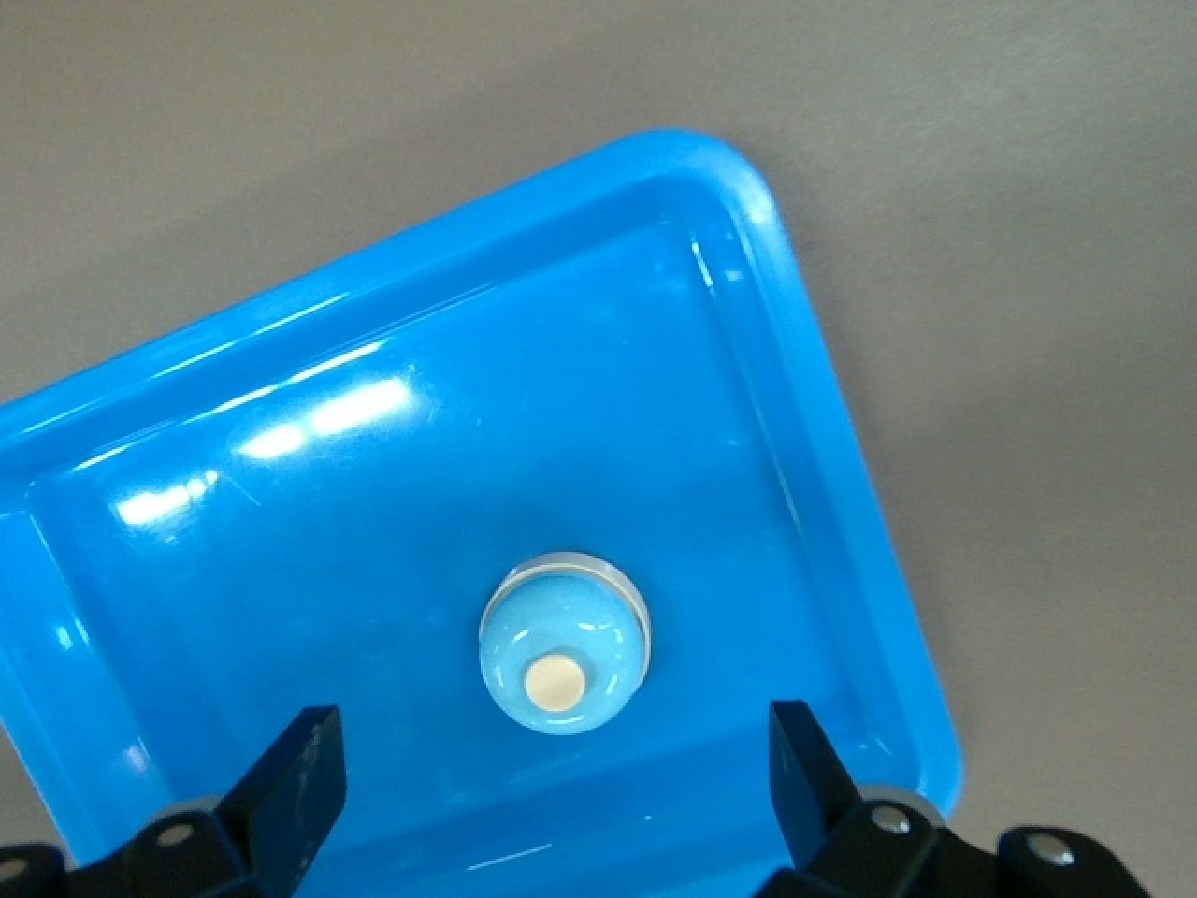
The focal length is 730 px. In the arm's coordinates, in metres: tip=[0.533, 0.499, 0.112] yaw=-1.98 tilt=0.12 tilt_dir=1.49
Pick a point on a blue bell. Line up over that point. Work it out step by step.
Blue bell: at (565, 642)
Going straight down, the gripper lands at: (599, 582)
Gap right in the picture ≈ -0.011 m
Gap up in the picture ≈ -0.016 m
Picture right, in the arm's axes = (cos(yaw), sin(yaw)) = (cos(-1.98), sin(-1.98)) = (-0.398, -0.917)
Picture up, in the arm's axes = (-sin(yaw), cos(yaw)) = (0.917, -0.398)
Move = gap right × picture right + gap up × picture up = -0.011 × (-0.398, -0.917) + (-0.016) × (0.917, -0.398) = (-0.010, 0.016) m
Target = tip + move = (0.533, 0.499) + (-0.010, 0.016) = (0.523, 0.515) m
Length of the move = √((-0.010)² + 0.016²) = 0.019 m
Lined up already (within 0.02 m)? 0.019 < 0.02, so yes
